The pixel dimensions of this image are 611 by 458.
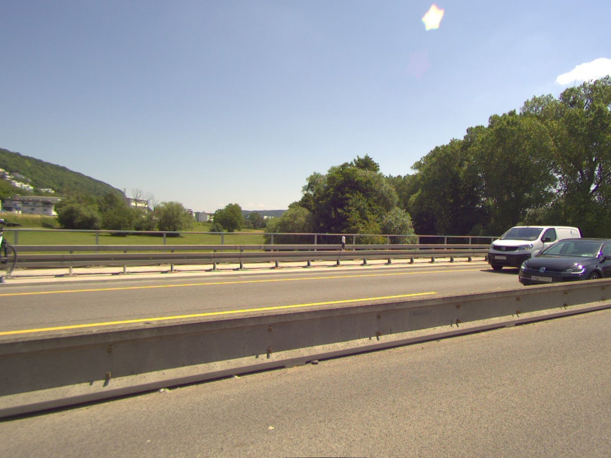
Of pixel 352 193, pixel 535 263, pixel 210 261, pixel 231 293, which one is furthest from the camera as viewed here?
pixel 352 193

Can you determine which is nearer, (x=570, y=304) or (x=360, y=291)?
(x=570, y=304)

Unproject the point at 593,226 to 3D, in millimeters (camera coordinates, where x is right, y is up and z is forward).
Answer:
(35606, 320, 44499)

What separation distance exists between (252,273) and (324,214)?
49.3 meters

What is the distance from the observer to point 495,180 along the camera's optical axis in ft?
224

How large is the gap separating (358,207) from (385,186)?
34.9 feet

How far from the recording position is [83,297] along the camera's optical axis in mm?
7837

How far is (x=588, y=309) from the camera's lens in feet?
23.1

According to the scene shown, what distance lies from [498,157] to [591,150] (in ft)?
62.7

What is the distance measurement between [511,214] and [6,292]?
7928 centimetres

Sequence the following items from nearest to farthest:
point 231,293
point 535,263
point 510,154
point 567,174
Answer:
point 231,293
point 535,263
point 567,174
point 510,154

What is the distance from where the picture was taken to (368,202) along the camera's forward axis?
213 ft

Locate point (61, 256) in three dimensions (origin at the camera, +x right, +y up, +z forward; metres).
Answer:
(-6.58, -0.71, 10.60)

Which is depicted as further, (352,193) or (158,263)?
(352,193)

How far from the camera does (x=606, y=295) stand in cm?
778

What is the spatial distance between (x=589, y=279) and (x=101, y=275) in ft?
38.6

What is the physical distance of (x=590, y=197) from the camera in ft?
166

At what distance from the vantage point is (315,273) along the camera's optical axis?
1210cm

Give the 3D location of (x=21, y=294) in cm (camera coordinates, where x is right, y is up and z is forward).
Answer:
(-581, -129, 807)

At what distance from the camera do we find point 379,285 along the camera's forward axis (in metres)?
9.90

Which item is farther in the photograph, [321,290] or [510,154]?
[510,154]

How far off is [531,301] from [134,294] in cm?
785

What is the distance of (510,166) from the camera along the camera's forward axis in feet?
228
